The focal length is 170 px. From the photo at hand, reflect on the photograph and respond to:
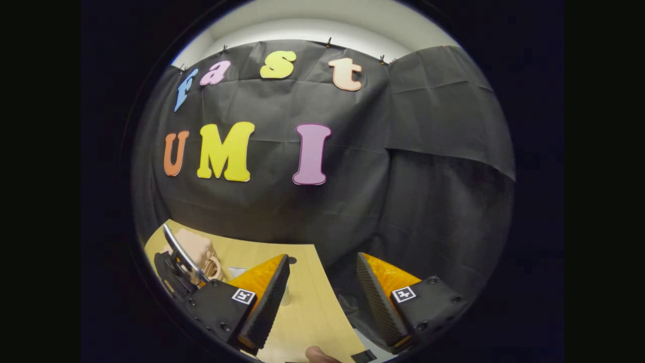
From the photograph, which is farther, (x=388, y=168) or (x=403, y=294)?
(x=388, y=168)

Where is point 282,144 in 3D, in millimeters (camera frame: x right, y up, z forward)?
(-182, 284, 743)

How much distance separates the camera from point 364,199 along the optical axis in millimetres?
911

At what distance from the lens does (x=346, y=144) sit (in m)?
0.819

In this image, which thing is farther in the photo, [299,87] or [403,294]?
[299,87]

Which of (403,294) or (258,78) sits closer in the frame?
(403,294)

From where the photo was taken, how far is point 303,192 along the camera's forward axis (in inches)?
32.41

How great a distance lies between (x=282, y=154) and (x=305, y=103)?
0.320 meters

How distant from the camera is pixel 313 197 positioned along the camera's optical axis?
842mm

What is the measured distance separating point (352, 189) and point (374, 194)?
13.9 cm

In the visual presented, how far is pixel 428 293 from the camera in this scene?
0.199 feet

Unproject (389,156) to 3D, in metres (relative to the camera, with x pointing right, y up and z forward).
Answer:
(0.400, 0.269, 0.892)

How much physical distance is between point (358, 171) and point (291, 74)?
2.366 feet

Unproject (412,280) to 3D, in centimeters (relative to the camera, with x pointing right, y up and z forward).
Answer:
(6.3, -6.5, 8.7)

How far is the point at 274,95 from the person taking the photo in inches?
26.05

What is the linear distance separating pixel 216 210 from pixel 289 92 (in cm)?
79.0

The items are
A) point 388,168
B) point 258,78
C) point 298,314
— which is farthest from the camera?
point 388,168

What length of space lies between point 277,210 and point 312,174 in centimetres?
27.0

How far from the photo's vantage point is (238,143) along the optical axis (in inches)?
27.27

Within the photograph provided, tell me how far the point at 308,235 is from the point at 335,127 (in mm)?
666

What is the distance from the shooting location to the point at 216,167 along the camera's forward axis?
0.692 metres

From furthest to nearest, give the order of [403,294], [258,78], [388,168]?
[388,168] → [258,78] → [403,294]

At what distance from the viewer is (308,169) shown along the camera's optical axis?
78.7 centimetres
